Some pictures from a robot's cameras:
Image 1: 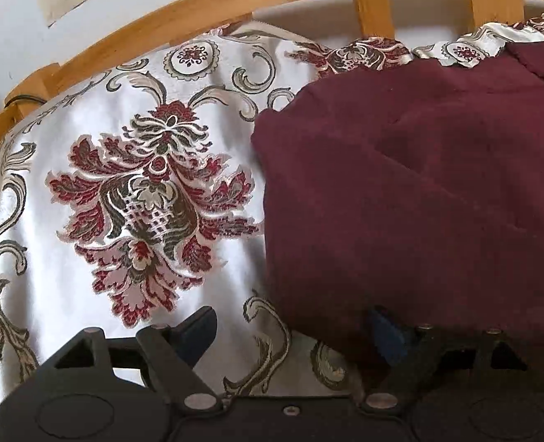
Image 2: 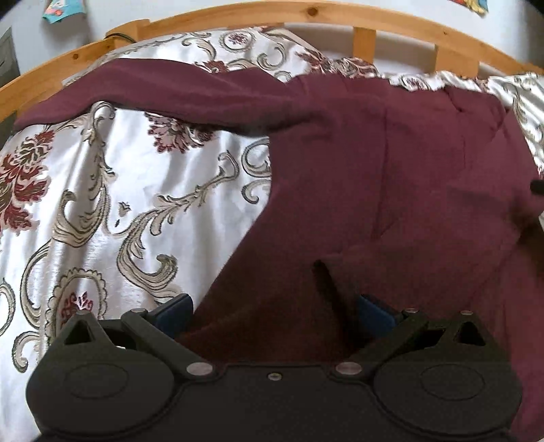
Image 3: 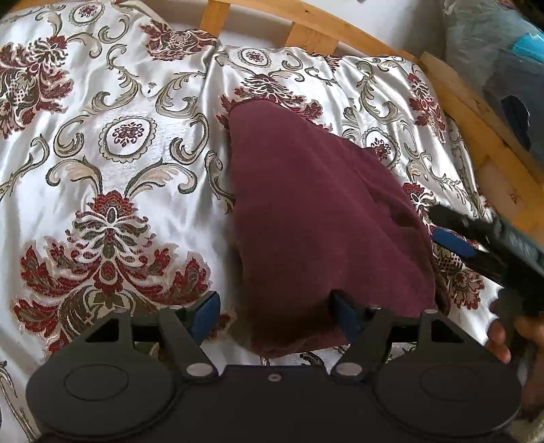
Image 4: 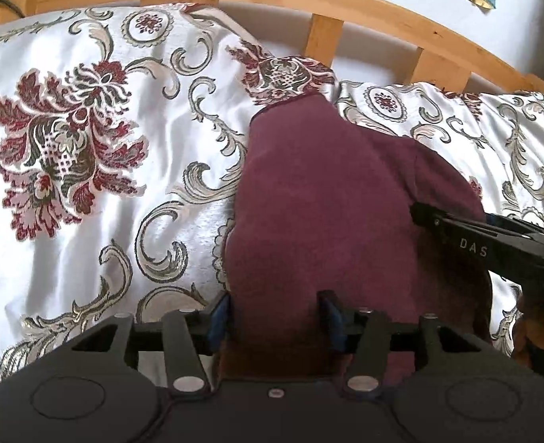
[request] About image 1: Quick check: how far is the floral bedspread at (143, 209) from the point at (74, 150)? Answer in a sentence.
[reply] The distance from the floral bedspread at (143, 209) to the point at (74, 150) is 8.7 centimetres.
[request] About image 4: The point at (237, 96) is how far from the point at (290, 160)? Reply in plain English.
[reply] Straight-line distance, the point at (290, 160) to the point at (237, 96): 17.9 centimetres.
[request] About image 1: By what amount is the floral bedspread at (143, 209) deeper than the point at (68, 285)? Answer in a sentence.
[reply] The additional distance from the camera to the floral bedspread at (143, 209), beyond the point at (68, 285), is 4.5 centimetres.
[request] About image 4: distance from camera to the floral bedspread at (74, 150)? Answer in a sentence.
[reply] Looking through the camera, the floral bedspread at (74, 150) is about 20.6 centimetres away.
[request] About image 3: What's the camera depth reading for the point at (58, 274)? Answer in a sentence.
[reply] The depth of the point at (58, 274) is 13.4 centimetres.
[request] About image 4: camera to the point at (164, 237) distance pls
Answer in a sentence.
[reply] Measured from the camera, the point at (164, 237) is 21.8 centimetres away.
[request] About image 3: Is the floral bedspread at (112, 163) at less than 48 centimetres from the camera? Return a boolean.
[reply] True
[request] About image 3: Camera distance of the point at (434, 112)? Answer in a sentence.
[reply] The camera's distance to the point at (434, 112) comes out to 40.8 centimetres.
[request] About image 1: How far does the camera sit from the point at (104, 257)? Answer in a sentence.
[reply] The point at (104, 257) is at a depth of 17.5 centimetres.
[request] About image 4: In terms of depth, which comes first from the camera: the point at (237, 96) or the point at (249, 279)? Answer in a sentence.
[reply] Comparing the point at (237, 96) with the point at (249, 279), the nearer to the camera is the point at (249, 279).
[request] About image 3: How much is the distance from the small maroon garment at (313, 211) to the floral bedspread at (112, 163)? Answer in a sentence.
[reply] Between the small maroon garment at (313, 211) and the floral bedspread at (112, 163), the distance is 19.4 centimetres.
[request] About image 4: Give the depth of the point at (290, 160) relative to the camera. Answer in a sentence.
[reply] Seen from the camera, the point at (290, 160) lies at a depth of 20.7 centimetres.
